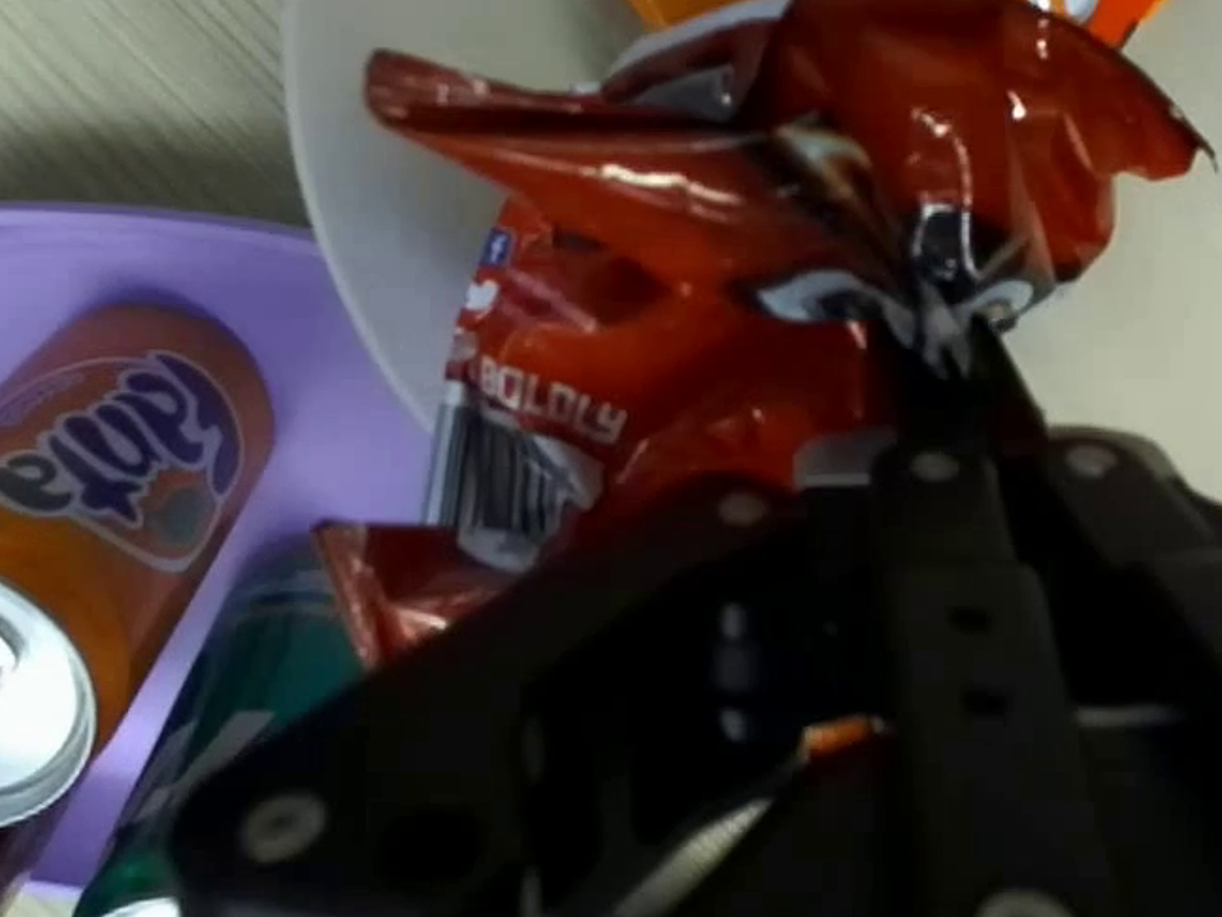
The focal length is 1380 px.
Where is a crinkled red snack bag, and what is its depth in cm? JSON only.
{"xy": [826, 182], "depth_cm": 14.4}
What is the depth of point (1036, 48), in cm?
14.7
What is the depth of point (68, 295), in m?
0.31
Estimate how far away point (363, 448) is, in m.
0.33
